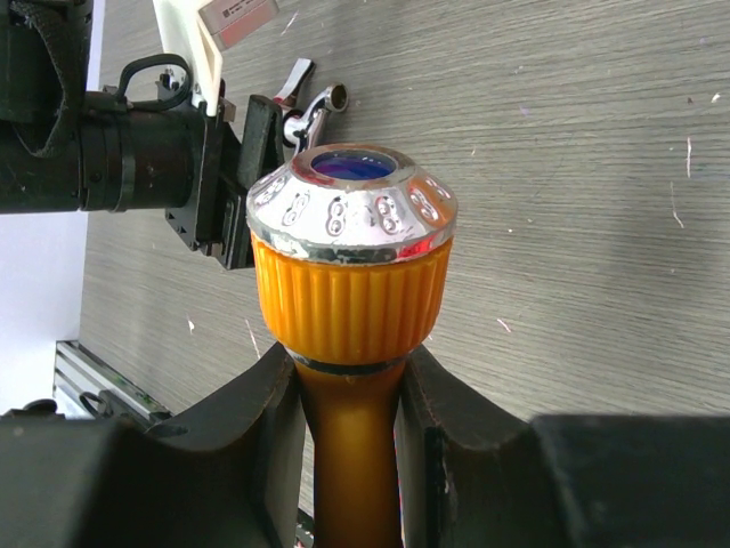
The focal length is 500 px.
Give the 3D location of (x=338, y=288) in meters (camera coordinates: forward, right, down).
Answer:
(0.088, -0.005, 0.003)

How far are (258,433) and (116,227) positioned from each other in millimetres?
631

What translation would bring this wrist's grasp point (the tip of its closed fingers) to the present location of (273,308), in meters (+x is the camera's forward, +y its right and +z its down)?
(-0.051, -0.013, -0.013)

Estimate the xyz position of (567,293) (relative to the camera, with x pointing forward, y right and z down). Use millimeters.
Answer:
(243, 99, 10)

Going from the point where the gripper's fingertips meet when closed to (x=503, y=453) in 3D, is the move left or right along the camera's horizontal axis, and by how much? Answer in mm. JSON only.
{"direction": "right", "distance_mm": 17}

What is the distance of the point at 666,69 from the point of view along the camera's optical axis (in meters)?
0.216

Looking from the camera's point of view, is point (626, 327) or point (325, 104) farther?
point (325, 104)

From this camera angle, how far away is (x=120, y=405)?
587mm

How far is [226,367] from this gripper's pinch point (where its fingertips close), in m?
0.327

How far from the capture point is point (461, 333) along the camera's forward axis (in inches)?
11.10

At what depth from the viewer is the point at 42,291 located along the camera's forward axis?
75.1 cm

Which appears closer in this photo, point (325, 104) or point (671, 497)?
point (671, 497)

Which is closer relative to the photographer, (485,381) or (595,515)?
(595,515)

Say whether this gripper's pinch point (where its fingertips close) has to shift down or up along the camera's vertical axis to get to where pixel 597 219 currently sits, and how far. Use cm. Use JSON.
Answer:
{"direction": "up", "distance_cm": 4.6}

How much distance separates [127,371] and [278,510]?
58.8 cm

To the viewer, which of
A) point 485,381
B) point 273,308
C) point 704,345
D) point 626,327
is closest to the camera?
point 273,308

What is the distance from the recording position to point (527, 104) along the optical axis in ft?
0.850

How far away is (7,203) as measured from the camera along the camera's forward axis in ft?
0.749

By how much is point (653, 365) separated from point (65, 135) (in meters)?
0.283

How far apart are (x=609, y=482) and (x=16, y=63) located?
0.796ft

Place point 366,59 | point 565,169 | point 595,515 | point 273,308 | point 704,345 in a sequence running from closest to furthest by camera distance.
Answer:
1. point 595,515
2. point 273,308
3. point 704,345
4. point 565,169
5. point 366,59

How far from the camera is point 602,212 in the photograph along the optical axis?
0.764ft

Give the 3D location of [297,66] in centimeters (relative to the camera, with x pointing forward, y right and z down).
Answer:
(37.8, -5.2, -15.8)

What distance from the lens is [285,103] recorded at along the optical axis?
0.375 metres

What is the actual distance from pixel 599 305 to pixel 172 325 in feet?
1.389

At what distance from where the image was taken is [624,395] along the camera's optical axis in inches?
8.82

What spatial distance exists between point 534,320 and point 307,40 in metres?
0.274
